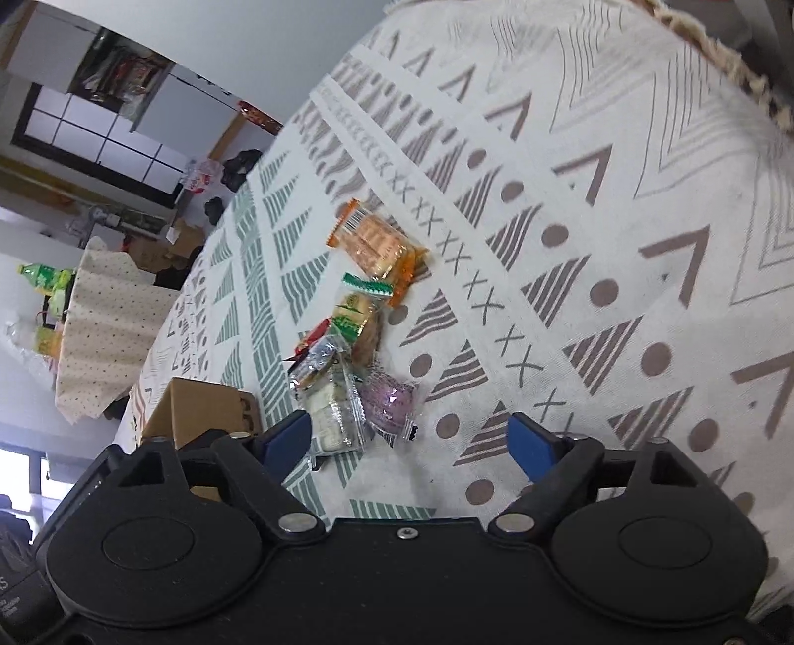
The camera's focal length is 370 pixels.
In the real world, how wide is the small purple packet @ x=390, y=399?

Approx. 4.1 cm

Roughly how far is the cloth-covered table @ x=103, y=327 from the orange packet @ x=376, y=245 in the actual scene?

Approx. 95.9 cm

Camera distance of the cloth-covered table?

Approx. 77.1 cm

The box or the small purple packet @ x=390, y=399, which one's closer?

The small purple packet

